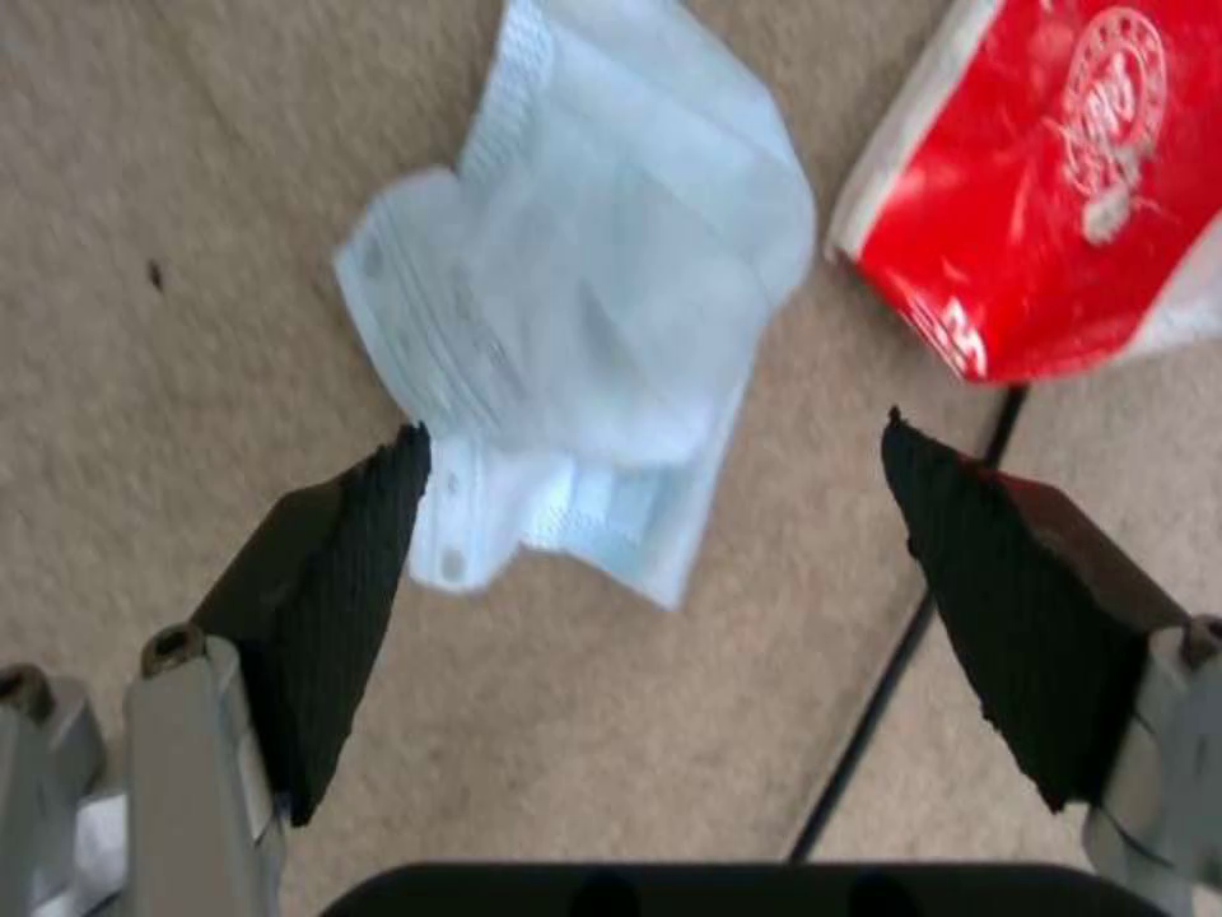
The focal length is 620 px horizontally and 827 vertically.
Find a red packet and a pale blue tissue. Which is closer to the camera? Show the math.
Red packet: pixel (1057, 192), depth ≈ 19.1 cm
Pale blue tissue: pixel (584, 319), depth ≈ 15.5 cm
Comparison: 15.5 < 19.1
Closer to the camera: pale blue tissue
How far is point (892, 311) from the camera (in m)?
0.206
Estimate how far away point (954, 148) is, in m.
0.182
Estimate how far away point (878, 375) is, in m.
0.208
